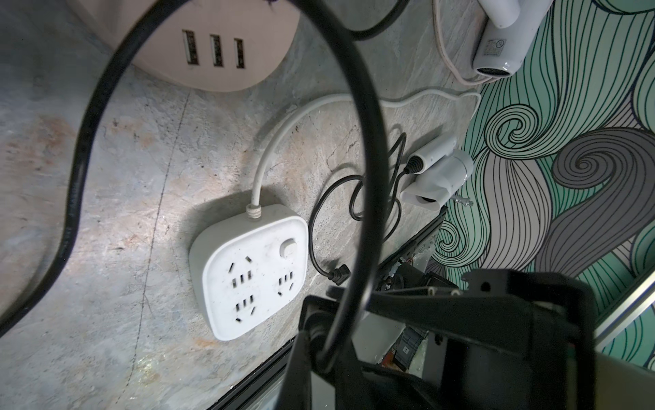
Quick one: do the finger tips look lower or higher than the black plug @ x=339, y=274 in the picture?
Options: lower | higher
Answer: lower
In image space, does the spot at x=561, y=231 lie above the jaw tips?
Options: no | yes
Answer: yes
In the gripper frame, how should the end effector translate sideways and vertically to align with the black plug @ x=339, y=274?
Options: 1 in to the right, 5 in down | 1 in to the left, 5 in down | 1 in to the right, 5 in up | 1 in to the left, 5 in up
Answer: 1 in to the right, 5 in down
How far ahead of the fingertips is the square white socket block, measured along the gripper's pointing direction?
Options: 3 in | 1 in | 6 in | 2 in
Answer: 3 in
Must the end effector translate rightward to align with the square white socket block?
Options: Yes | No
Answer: No
